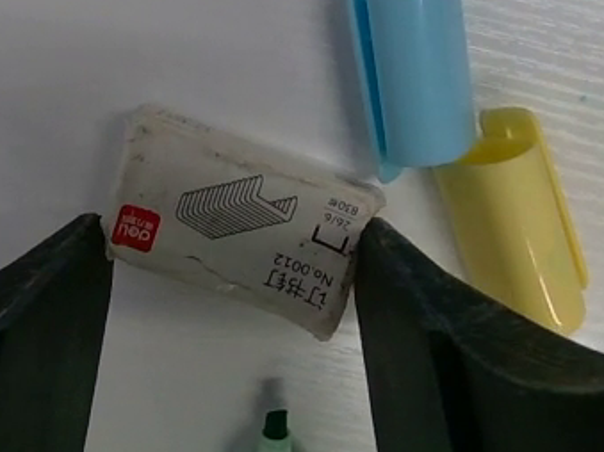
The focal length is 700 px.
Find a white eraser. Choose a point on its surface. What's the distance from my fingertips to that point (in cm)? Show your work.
Where the fingertips would meet: pixel (232, 230), depth ≈ 14.9 cm
White eraser: pixel (225, 214), depth ≈ 13.7 cm
Ahead = object depth - fingertip depth = 13.7 - 14.9 = -1.2 cm
Right of the fingertips ≈ -0.1 cm
Down from the fingertips ≈ -0.4 cm
Straight-line distance = √(ahead² + right² + down²) = √((-1.2)² + (-0.1)² + (-0.4)²) = 1.3 cm
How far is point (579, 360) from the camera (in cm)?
7.1
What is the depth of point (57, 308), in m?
0.110
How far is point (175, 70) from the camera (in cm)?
14.7
